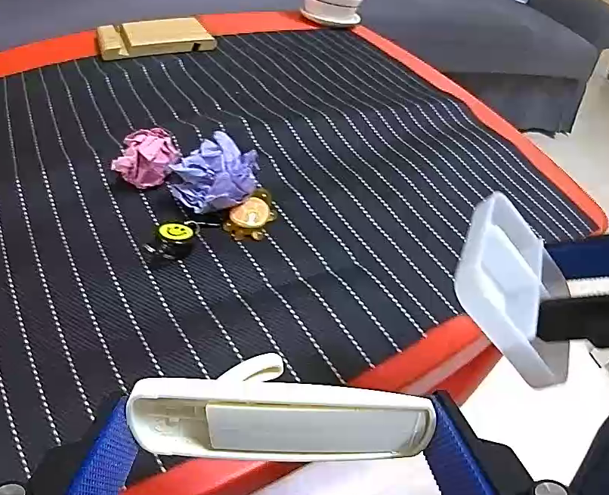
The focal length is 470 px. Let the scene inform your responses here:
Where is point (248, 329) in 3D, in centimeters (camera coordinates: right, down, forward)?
(-3.0, 4.4, 24.5)

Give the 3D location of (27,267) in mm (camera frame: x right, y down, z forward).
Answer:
(-164, 10, 241)

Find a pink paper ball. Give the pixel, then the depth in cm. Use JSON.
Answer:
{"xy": [145, 158], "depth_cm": 28.2}

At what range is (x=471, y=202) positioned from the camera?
1.228ft

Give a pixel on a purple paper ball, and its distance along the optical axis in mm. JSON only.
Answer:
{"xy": [213, 173], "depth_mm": 289}

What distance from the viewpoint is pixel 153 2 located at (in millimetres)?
688

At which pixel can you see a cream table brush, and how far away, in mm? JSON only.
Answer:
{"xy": [279, 428], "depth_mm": 100}

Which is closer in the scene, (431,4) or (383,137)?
(383,137)

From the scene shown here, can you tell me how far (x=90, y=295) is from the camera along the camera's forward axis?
0.239 meters

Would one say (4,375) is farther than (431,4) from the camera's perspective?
No

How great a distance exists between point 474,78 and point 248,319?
4.092 ft

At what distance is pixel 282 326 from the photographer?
25.0cm

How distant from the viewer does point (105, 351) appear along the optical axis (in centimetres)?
21.8

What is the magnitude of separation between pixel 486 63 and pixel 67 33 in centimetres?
106.6

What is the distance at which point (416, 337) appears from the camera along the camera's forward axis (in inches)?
10.29

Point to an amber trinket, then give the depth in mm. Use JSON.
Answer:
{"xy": [249, 216], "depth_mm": 293}

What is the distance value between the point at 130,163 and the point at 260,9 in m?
0.593

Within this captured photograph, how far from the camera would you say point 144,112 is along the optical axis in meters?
0.374

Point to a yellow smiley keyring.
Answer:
[174,233]

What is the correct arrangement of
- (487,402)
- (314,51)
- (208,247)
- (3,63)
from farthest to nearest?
(487,402) → (314,51) → (3,63) → (208,247)

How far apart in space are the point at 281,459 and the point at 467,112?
0.480 meters

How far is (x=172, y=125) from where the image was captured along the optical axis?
1.193 ft
